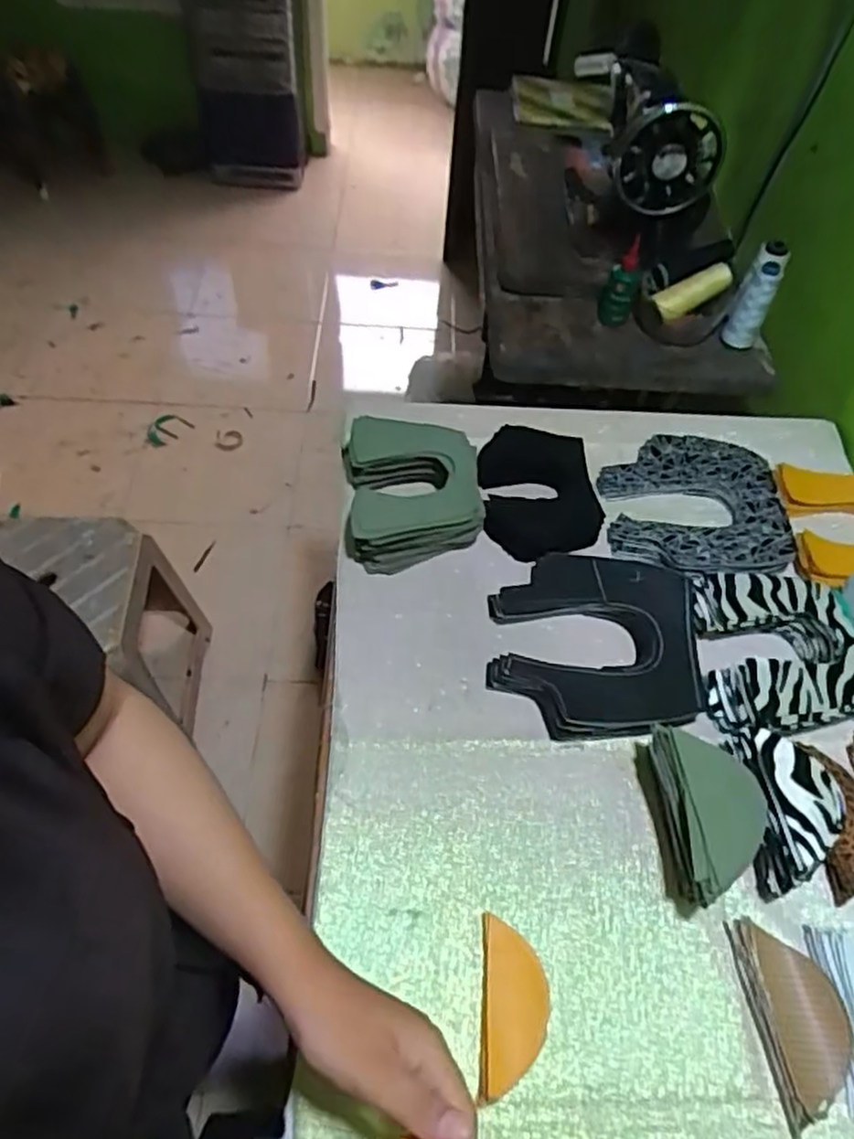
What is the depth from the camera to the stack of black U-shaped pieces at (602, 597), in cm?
66.1
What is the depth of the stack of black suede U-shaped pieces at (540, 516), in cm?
77.1
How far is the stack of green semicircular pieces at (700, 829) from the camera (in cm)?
54.1
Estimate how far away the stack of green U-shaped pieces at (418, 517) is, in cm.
74.8
